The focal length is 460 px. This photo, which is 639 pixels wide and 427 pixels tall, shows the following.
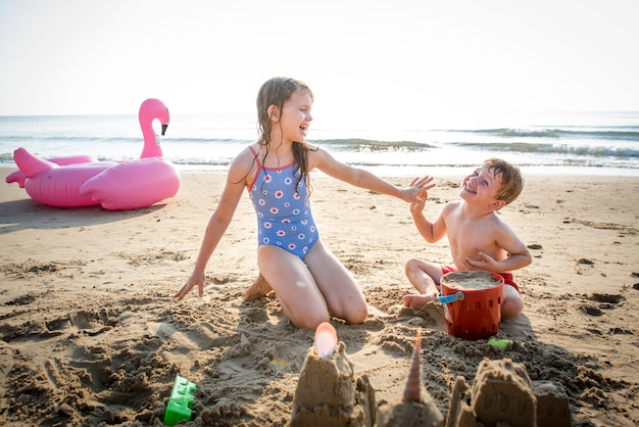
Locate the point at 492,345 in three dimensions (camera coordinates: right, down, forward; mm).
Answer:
(1020, 779, 2705)

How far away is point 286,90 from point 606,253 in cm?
358

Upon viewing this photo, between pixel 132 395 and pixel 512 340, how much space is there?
220cm

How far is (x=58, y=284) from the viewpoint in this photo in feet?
12.6

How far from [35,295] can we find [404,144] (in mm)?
15504

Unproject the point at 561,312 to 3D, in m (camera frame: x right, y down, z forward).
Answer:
(1.73, 0.70, 3.28)

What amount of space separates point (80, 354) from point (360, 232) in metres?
3.57

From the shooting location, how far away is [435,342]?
9.30ft

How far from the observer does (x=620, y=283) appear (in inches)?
147

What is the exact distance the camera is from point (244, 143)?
2059 centimetres

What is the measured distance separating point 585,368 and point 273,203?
2240mm

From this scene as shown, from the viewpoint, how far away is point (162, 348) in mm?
2740

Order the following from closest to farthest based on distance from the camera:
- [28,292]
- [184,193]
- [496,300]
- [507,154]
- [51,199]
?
[496,300]
[28,292]
[51,199]
[184,193]
[507,154]

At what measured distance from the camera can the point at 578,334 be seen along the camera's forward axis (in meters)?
2.94

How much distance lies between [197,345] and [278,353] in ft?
1.72

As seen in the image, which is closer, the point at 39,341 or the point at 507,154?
the point at 39,341

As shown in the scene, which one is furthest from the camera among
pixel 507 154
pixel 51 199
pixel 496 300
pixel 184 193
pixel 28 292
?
pixel 507 154

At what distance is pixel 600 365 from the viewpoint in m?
2.57

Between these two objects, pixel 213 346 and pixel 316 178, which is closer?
pixel 213 346

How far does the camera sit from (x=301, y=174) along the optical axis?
351 centimetres

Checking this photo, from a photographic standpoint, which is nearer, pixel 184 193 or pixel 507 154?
pixel 184 193

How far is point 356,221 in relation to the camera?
20.4ft

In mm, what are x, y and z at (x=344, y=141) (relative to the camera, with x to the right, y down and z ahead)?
(1052, -3028, 19312)
